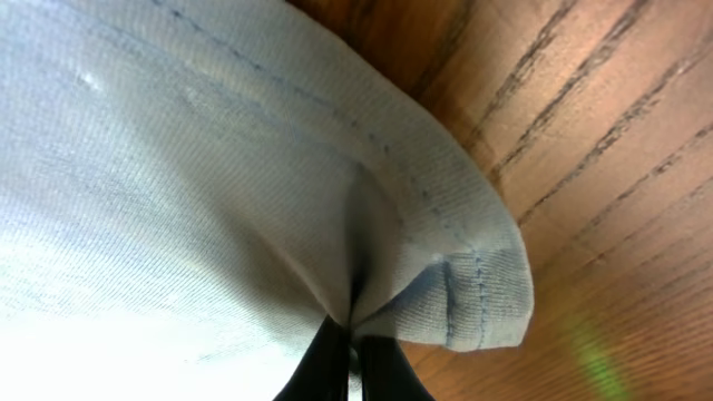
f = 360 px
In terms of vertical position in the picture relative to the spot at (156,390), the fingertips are further up.
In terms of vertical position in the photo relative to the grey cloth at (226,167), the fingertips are further down.
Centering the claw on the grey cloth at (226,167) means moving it 0.023 m to the left and 0.049 m up.
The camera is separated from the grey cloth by 0.065 m.
